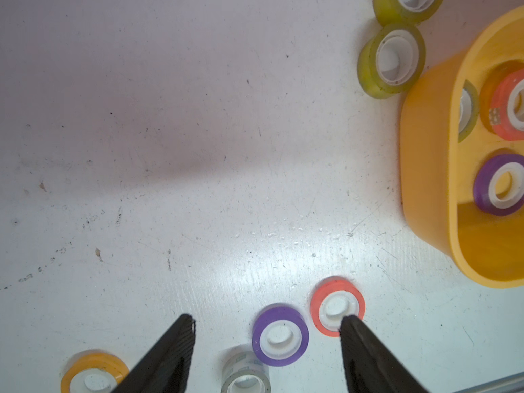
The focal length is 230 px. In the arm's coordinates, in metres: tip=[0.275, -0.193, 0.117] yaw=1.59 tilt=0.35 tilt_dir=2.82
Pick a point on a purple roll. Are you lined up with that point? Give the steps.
Purple roll: at (512, 164)
Spot straight below the gripper: (250, 243)
Offset right in the picture ≈ 0.237 m
Offset up in the picture ≈ 0.064 m
Picture right, in the arm's axes = (cos(yaw), sin(yaw)) = (cos(1.59), sin(1.59)) = (-0.019, 1.000)
Picture up, in the arm's axes = (-sin(yaw), cos(yaw)) = (-1.000, -0.019)
Move = offset right · picture right + offset up · picture up = 0.237 · (-0.019, 1.000) + 0.064 · (-1.000, -0.019) = (-0.069, 0.236) m
Target = tip + move = (0.275, -0.193) + (-0.069, 0.236) = (0.206, 0.043) m
Distance to move = √((-0.069)² + 0.236²) = 0.246 m
Lined up (within 0.02 m)? 0.246 ≥ 0.02, so no
